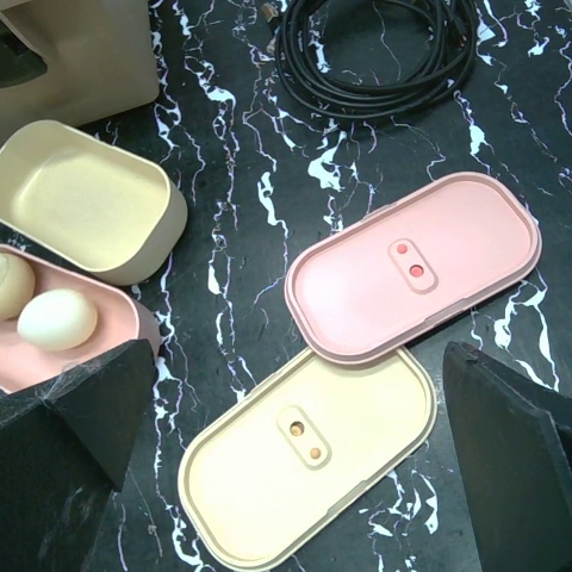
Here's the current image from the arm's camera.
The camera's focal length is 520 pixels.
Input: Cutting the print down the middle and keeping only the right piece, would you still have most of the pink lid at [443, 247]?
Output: yes
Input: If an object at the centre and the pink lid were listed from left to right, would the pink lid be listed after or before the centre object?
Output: after
